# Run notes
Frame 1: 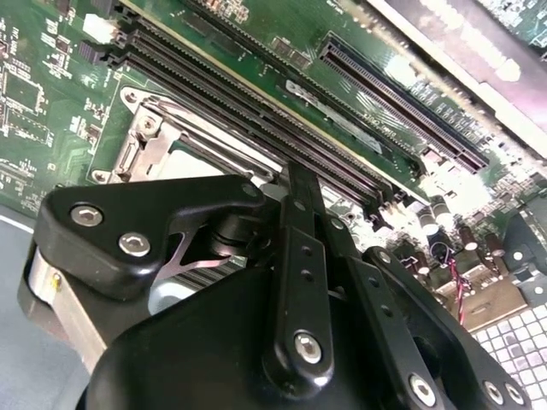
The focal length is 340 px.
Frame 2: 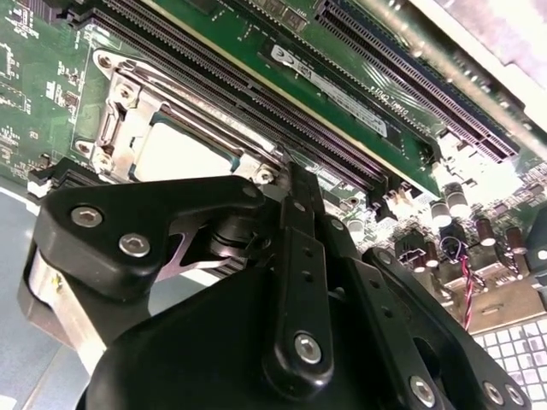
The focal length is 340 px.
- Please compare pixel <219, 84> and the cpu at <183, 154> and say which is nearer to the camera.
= pixel <219, 84>
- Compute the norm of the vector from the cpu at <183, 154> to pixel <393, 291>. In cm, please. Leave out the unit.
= 10.5
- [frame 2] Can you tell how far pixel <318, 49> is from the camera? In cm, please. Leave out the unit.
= 11.8
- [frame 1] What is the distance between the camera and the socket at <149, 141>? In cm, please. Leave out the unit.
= 15.9
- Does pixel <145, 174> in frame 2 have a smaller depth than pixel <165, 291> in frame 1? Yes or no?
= Yes
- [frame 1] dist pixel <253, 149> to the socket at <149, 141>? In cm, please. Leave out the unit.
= 4.9
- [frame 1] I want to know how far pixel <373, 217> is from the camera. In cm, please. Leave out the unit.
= 16.7
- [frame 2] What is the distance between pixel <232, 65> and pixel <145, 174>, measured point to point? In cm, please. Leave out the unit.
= 7.5
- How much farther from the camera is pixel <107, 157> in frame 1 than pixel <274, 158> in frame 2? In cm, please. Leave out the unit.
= 2.4
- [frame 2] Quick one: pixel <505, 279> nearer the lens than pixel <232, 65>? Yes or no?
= No
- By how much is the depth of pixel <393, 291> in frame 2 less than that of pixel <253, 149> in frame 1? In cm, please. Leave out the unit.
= 5.9
